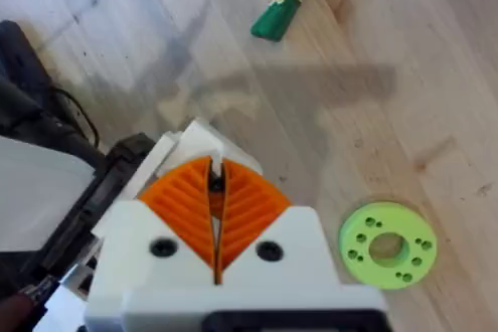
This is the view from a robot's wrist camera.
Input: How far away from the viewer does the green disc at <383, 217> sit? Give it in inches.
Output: 14.2
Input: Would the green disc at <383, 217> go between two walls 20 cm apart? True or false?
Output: true
